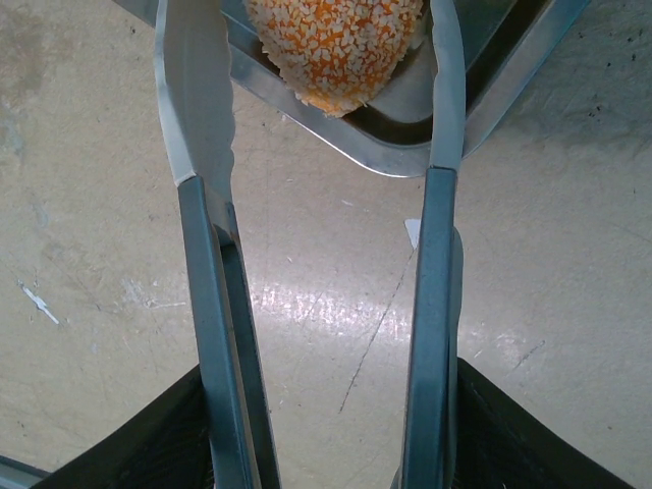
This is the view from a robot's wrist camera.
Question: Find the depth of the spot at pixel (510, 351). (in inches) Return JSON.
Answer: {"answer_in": 7.1}

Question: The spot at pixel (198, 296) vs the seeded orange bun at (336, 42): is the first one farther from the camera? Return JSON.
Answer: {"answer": false}

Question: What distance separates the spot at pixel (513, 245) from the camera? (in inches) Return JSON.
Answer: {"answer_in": 6.5}

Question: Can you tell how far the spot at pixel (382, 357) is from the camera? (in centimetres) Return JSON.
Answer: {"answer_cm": 19.9}

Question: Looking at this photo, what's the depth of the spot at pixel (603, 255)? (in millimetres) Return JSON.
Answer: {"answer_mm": 158}

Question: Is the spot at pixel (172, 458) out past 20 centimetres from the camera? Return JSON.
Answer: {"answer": false}

